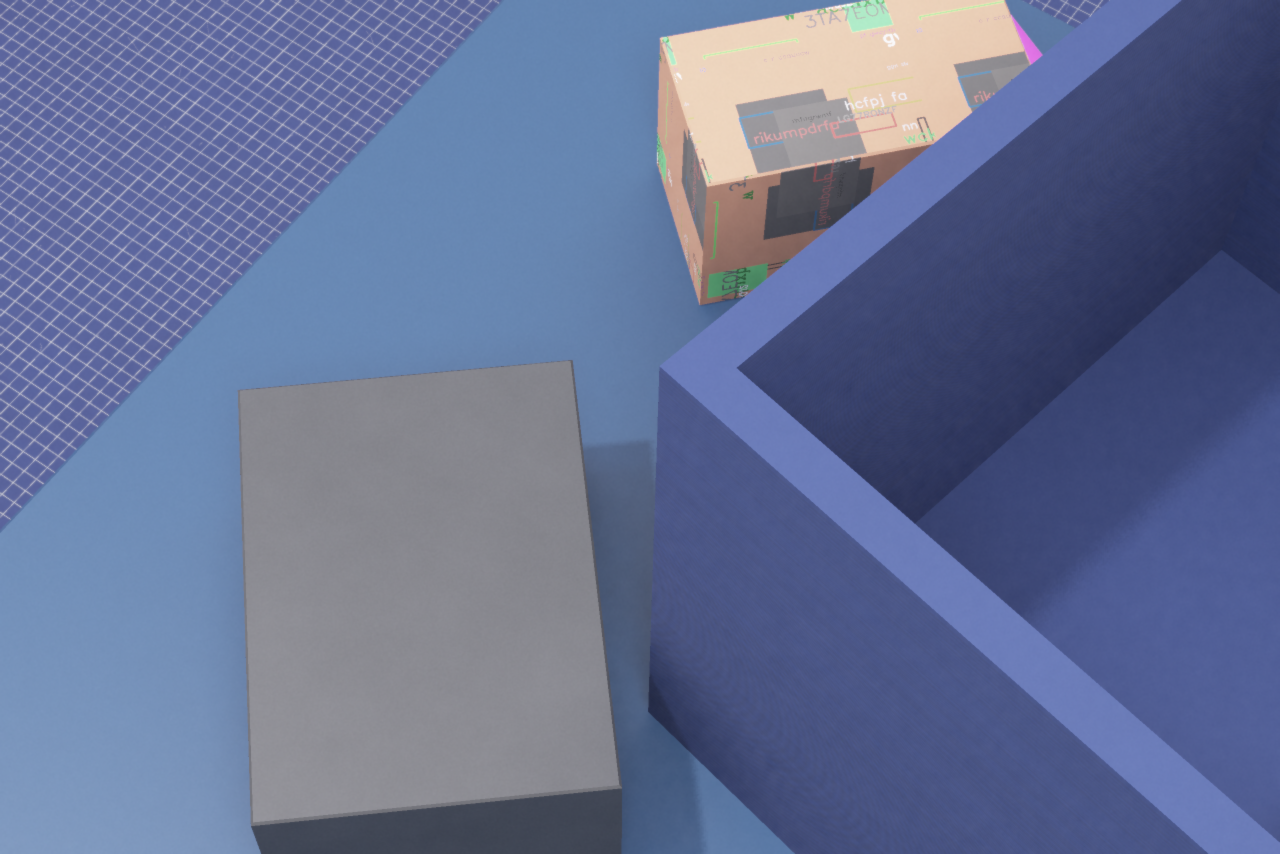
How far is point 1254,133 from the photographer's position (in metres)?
0.807

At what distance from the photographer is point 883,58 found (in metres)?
0.833

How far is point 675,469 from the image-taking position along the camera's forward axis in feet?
2.073

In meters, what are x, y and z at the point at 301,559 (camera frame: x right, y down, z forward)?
(-0.107, 0.042, 0.736)

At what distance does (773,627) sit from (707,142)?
0.739ft

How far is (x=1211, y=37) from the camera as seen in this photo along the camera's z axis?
702 millimetres

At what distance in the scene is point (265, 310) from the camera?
866 mm

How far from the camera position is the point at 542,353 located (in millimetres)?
858

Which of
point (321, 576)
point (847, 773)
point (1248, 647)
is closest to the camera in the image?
point (847, 773)

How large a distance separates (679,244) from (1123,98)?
0.789ft

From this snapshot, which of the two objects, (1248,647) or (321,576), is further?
(1248,647)

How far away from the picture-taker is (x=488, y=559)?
2.417 ft

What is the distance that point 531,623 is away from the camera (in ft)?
2.380

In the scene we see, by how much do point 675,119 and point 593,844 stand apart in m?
0.264

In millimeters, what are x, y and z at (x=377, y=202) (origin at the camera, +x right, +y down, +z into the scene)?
(-100, -86, 891)

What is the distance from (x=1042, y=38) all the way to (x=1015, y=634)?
43.4cm

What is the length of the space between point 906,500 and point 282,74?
3.663 ft

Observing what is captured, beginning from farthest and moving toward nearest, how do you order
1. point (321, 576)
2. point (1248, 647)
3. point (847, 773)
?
point (1248, 647)
point (321, 576)
point (847, 773)

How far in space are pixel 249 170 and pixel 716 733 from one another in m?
1.101

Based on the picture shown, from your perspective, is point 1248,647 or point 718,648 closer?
point 718,648

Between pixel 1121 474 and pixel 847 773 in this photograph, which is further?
pixel 1121 474

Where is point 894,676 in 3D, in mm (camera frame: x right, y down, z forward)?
(66, 65, 606)

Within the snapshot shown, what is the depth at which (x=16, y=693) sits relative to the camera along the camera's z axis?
78.7cm
